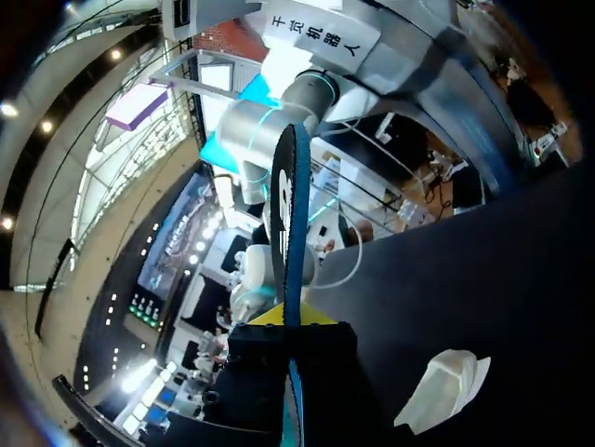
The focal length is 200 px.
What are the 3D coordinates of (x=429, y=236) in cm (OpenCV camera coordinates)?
(34.5, 2.0, 42.1)

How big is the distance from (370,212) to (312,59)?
202.1cm

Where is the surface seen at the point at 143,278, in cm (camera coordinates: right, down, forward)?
(-542.3, 180.8, 530.3)

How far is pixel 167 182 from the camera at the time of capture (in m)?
5.16

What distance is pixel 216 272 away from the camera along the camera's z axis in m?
6.29

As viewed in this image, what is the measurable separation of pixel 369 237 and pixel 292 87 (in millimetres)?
1200

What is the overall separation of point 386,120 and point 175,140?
5854mm

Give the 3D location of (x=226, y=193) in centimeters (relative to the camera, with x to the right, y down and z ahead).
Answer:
(-215.8, -108.3, 579.9)

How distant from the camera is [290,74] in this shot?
41.7 cm

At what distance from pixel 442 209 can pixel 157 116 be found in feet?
20.52

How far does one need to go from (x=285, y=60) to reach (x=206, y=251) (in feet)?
21.77

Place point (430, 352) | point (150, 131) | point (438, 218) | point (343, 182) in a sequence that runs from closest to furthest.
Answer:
point (430, 352)
point (438, 218)
point (343, 182)
point (150, 131)

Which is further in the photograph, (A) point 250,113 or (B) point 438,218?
(B) point 438,218

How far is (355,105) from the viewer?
0.45 meters

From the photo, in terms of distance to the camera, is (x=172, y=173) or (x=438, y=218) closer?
(x=438, y=218)

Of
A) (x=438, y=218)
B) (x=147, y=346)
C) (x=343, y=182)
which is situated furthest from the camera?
(x=147, y=346)

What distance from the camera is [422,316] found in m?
0.33

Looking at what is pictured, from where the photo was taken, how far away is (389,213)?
1925mm

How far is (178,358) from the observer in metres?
4.99

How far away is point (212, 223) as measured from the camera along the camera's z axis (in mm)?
6266

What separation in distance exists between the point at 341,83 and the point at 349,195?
65.61 inches

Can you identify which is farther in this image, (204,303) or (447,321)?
(204,303)

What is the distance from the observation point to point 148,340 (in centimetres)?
473.0
